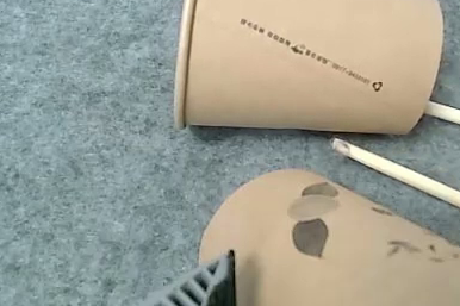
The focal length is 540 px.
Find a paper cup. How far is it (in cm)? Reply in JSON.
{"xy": [294, 42], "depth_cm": 17.4}
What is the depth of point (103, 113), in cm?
22.7
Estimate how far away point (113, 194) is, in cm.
20.7
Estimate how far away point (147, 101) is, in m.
0.23
